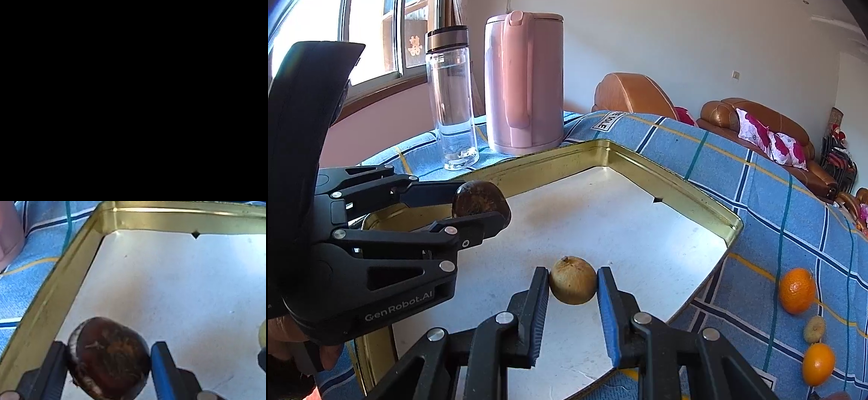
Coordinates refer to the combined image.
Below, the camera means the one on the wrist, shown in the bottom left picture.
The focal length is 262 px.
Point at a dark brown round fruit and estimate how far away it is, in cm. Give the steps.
Location: (108, 360)
Edge pixels: (67, 340), (146, 382)
Size in pixels = √((146 − 67)² + (382 − 340)²) = 89 px
Real size ≈ 4.0 cm
Distance = focal length × real size ÷ size in pixels = 262 × 4.0 ÷ 89 = 11.8 cm
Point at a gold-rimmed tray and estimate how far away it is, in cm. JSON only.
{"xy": [48, 289], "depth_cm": 17.2}
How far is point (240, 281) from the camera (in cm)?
20.1
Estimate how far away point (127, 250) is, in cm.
25.1
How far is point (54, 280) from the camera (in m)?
0.18
